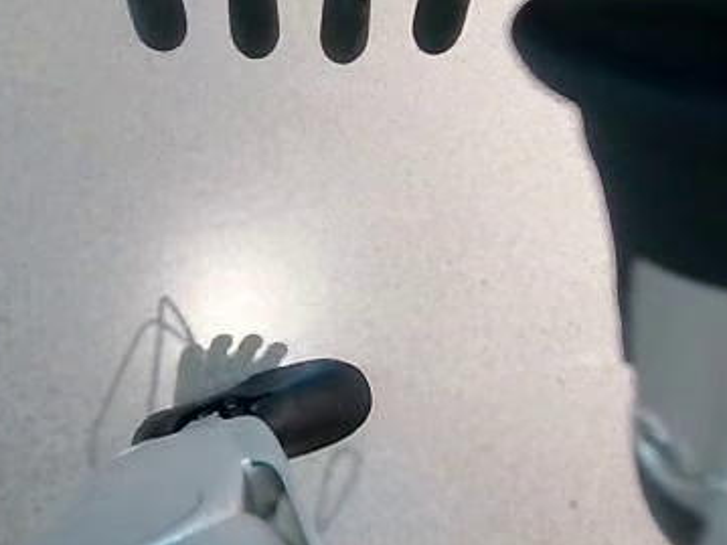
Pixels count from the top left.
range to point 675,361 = 7 cm
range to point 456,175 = 56 cm
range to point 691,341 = 6 cm
